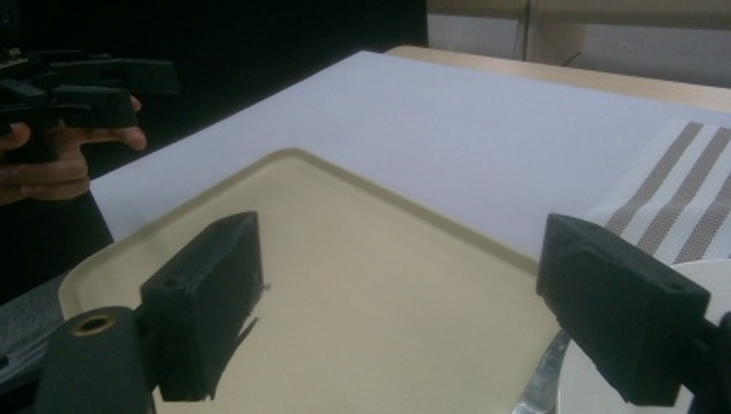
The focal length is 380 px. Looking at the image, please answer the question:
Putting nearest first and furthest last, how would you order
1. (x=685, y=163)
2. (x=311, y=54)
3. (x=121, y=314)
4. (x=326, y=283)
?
(x=121, y=314) → (x=326, y=283) → (x=685, y=163) → (x=311, y=54)

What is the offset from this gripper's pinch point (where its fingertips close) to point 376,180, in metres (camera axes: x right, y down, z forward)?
(0.003, -0.034, 0.274)

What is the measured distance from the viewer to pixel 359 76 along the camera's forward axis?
609 millimetres

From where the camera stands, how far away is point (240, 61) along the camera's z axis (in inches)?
36.87

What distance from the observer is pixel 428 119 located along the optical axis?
0.461 metres

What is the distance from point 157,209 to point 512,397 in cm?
39.5

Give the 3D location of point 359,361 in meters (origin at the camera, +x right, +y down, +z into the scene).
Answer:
(-0.003, 0.098, 0.236)

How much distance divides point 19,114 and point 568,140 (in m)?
0.434

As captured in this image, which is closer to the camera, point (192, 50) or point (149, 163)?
point (149, 163)

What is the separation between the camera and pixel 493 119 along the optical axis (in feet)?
1.416

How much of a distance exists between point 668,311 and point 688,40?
2.739 metres

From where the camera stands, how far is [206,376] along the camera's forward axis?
2.62 inches

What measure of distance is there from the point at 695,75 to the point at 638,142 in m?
2.030

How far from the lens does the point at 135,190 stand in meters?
0.464

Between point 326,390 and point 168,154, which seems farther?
point 168,154

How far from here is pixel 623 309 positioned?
0.068 m

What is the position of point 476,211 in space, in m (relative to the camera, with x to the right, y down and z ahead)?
(0.096, 0.004, 0.323)

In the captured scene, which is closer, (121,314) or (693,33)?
(121,314)

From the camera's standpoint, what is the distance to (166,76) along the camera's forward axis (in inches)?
11.83

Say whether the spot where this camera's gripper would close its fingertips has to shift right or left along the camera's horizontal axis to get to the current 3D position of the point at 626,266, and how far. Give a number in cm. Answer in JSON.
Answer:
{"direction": "right", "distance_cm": 3.9}

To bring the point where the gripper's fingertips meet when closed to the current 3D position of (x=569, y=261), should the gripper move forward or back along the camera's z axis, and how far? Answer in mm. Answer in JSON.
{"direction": "back", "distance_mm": 30}

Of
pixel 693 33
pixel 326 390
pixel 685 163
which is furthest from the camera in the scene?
pixel 693 33

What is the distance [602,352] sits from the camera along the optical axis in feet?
0.241

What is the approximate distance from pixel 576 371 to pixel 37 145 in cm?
38.3

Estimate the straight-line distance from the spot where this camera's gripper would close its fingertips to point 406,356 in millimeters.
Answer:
149

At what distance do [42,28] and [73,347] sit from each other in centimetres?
86.7

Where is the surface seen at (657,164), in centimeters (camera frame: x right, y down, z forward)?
(25.5, -3.6, 32.3)
